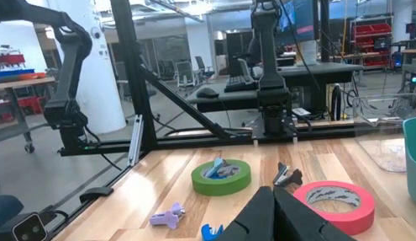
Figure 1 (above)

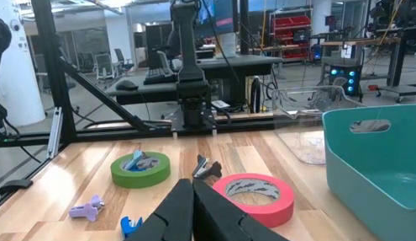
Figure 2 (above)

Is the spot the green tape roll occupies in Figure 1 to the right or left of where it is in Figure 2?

right

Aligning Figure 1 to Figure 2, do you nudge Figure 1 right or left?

left

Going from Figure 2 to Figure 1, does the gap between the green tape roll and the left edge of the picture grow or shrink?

grow

